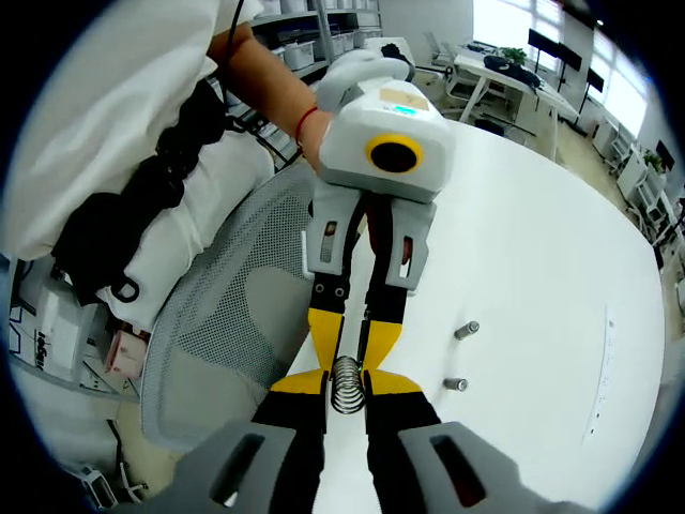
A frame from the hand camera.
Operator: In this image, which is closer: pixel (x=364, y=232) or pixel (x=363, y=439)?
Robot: Pixel (x=363, y=439).
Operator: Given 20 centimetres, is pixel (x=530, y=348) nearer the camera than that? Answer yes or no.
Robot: No.
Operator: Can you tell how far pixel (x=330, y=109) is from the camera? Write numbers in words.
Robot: Eleven centimetres.
